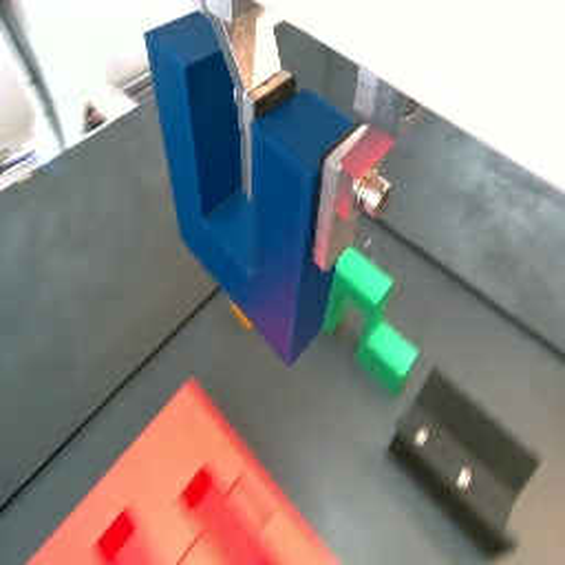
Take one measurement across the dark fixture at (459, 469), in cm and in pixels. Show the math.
True span ≈ 9.1 cm
Edge pixels: (437, 495), (499, 426)
Span in pixels = √((499 − 437)² + (495 − 426)²) = 93 px
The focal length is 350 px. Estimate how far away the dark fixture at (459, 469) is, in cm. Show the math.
Depth = focal length × true span / span in pixels = 350 × 9.1 / 93 = 34.2 cm
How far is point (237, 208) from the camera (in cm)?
21.4
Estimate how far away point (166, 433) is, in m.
0.346
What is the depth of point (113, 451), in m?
0.391
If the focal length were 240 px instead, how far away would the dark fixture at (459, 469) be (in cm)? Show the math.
Depth = focal length × true span / span in pixels = 240 × 9.1 / 93 = 23.5 cm
